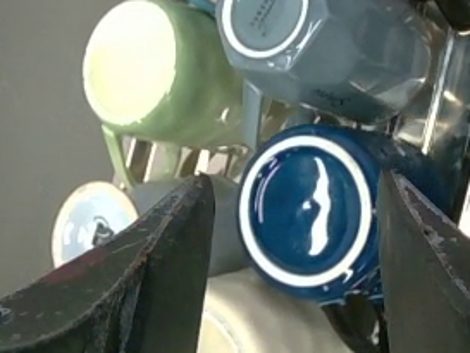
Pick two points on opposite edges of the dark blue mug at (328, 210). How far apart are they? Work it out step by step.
Actual span ≈ 9.0 cm
Endpoints: (274, 284), (384, 136)
Apparent span = √((384 - 274)² + (284 - 136)²) = 184 px
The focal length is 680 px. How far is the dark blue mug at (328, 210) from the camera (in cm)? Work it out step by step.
Distance from the camera = focal length × actual span / apparent span = 680 × 9.0 / 184 = 33.3 cm
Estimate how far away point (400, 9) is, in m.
0.363
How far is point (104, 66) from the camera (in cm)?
39.0
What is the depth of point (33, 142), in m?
0.545
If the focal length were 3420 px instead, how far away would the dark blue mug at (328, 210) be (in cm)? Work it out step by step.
Distance from the camera = focal length × actual span / apparent span = 3420 × 9.0 / 184 = 167.3 cm
